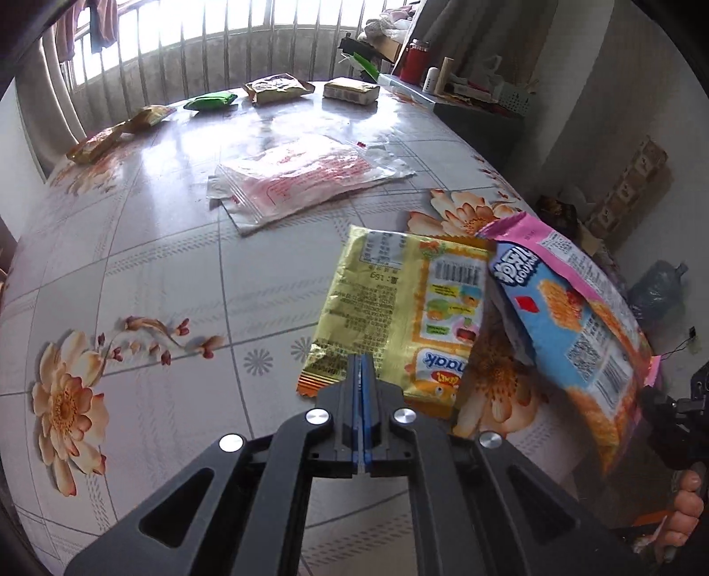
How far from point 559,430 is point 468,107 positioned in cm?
93.8

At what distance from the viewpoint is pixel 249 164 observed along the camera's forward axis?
0.677 feet

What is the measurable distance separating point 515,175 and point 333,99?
3.675ft

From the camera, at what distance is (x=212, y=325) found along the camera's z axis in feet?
0.433

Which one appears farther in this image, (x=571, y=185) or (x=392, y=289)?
(x=571, y=185)

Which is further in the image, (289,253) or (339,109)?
(339,109)

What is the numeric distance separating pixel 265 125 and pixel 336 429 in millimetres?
323

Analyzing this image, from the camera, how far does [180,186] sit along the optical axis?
0.189 meters

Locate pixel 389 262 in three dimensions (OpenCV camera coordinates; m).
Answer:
(0.019, -0.019, 0.145)

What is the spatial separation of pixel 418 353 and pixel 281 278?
0.087m

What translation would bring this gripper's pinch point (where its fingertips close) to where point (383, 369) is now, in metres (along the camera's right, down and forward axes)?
(0.014, -0.001, -0.005)

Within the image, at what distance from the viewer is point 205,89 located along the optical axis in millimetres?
1216

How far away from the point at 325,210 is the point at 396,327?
104 mm

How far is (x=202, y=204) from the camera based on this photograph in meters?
0.179

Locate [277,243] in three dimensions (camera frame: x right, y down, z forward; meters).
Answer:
(-0.050, -0.035, 0.167)

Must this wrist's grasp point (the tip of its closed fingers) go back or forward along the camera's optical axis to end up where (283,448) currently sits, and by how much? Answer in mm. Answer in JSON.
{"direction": "back", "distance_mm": 69}

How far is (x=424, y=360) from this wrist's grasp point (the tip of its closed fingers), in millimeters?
35

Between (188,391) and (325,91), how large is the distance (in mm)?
420

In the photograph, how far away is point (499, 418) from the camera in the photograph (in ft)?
0.411

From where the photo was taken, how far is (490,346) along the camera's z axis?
149mm

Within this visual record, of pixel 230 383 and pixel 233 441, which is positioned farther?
pixel 230 383

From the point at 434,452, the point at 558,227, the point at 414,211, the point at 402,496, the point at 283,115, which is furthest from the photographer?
the point at 558,227

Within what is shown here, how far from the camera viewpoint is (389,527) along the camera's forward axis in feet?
0.300

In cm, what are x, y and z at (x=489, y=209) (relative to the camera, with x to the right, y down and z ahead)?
(12.7, -8.3, 22.3)

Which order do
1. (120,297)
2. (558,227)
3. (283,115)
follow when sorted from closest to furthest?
(120,297) < (283,115) < (558,227)

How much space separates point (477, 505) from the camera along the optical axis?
50mm

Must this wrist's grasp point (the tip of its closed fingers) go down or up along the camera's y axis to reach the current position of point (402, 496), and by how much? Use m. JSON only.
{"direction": "down", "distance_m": 0.058}
